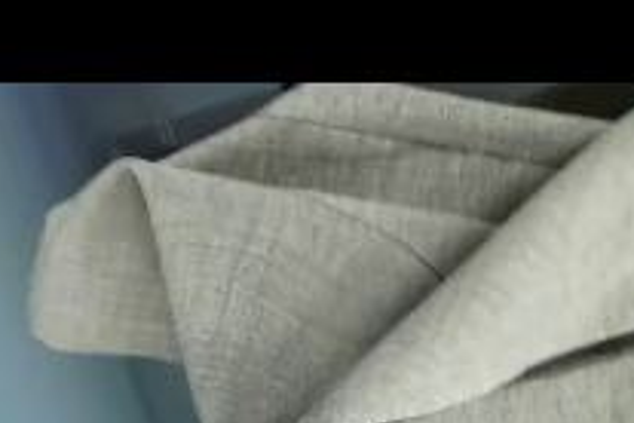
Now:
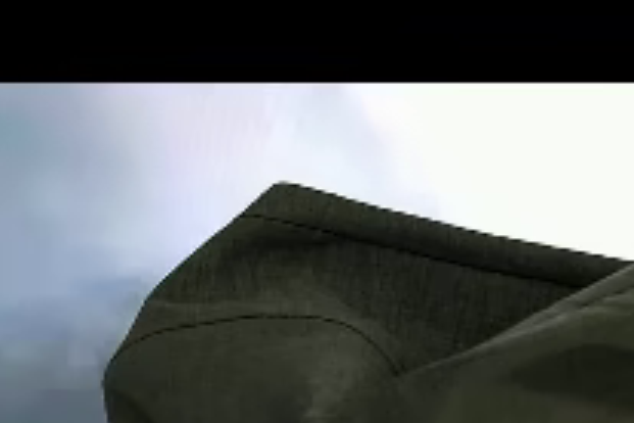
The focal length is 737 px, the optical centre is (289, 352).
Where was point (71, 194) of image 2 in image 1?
out of view
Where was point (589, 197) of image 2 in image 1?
out of view
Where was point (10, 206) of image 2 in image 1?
out of view
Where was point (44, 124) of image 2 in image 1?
out of view
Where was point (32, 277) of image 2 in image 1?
out of view
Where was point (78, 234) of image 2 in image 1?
out of view
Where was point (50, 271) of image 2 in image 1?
out of view
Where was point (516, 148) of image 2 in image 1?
out of view
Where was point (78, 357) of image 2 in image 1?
out of view
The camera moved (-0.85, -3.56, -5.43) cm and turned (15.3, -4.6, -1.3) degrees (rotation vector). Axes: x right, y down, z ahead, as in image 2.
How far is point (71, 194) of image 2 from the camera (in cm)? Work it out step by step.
In image 1: out of view, so can't triangulate
Estimated depth ~ 34.7 cm
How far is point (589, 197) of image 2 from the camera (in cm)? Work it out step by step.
In image 1: out of view, so can't triangulate
Estimated depth ~ 31.8 cm
